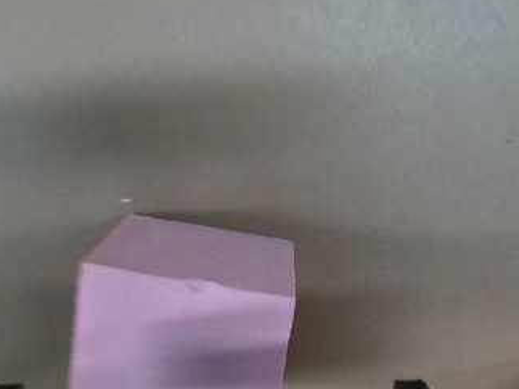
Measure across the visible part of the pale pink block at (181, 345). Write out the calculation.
True span ≈ 6.1 cm
Endpoints: (74, 329), (284, 362)
Apparent span = √((284 − 74)² + (362 − 329)²) = 213 px
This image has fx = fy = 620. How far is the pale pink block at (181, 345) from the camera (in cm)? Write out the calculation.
Distance from the camera = focal length × true span ÷ apparent span = 620 × 6.1 ÷ 213 = 17.8 cm
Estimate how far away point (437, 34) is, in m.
0.215
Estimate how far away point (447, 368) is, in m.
0.235
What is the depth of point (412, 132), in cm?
22.1
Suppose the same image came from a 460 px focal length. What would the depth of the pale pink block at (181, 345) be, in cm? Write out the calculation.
Distance from the camera = focal length × true span ÷ apparent span = 460 × 6.1 ÷ 213 = 13.2 cm
